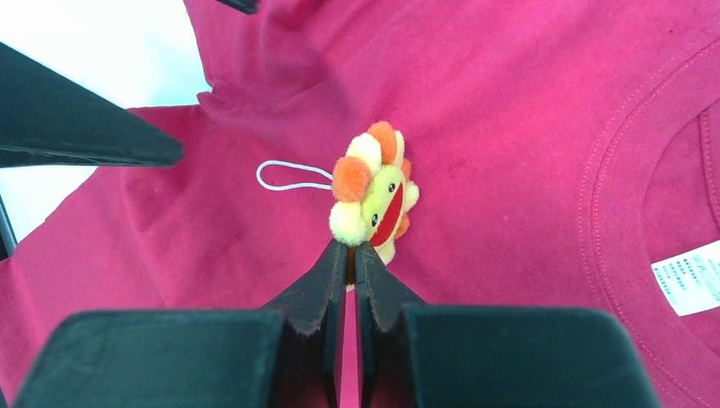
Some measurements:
<question>What's the camera depth reading for the brooch at 374,191?</question>
<answer>~142 mm</answer>
<question>Does pixel 441,139 or pixel 271,187 sit farther from the camera?</question>
<answer>Pixel 271,187</answer>
<question>Range to the white label at 689,287?</question>
<answer>~154 mm</answer>
<question>Pixel 475,291 vs pixel 389,278, which is nearer the lens?</question>
<answer>Pixel 389,278</answer>
<question>What is the distance between the camera and pixel 678,294?</question>
<answer>~155 mm</answer>
<question>Let me know whether pixel 144,307 is farther from the camera than 100 mm.</question>
<answer>Yep</answer>
